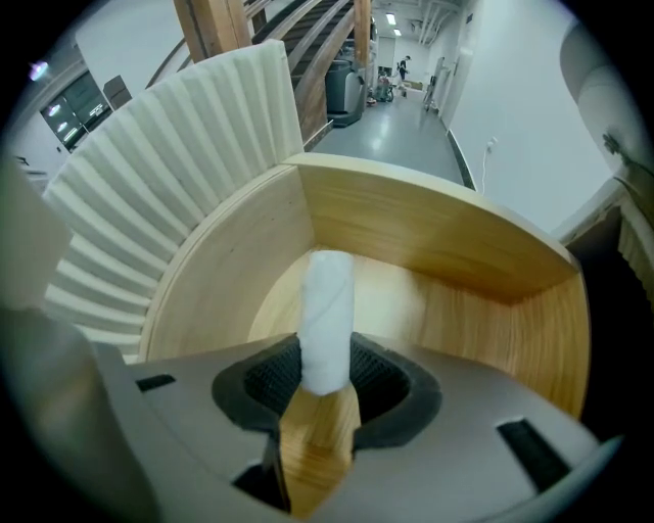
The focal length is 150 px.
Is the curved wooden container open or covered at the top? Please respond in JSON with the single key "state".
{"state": "open"}
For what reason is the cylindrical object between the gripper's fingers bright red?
The cylindrical object between the gripper's fingers is white, not red.
What's the range from the camera to the small white roll at pixel (327, 307)? Round it. Spell it out.
Four inches
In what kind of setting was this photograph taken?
An indoor workspace with a corridor
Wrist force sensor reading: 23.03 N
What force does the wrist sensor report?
23.03 N
What depth would a depth sensor at the camera report for the surface at (356, 156)? Round it. Spell it out.
Forty-four inches
